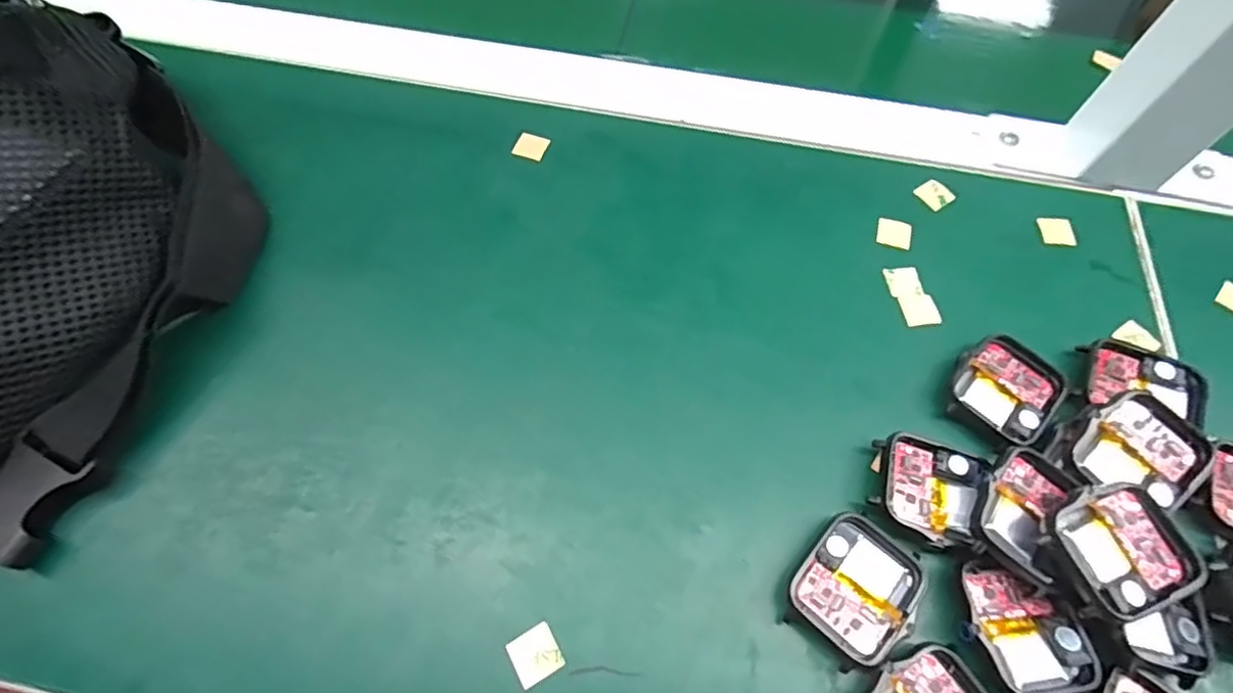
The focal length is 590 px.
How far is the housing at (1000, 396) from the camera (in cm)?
24.3
